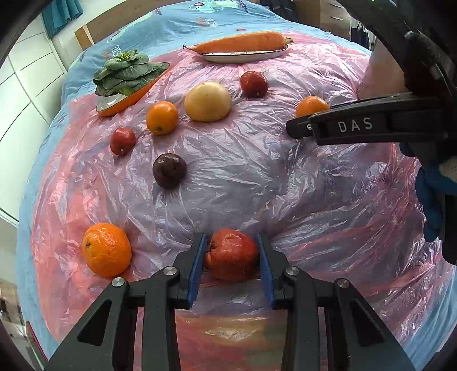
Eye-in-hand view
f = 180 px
From the lens, the pink plastic sheet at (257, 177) is about 13.0 cm away.
The distance of the pink plastic sheet from the carrot at (243, 42) is about 30.1 cm.
The breadth of the dark plum is about 2.8 cm.
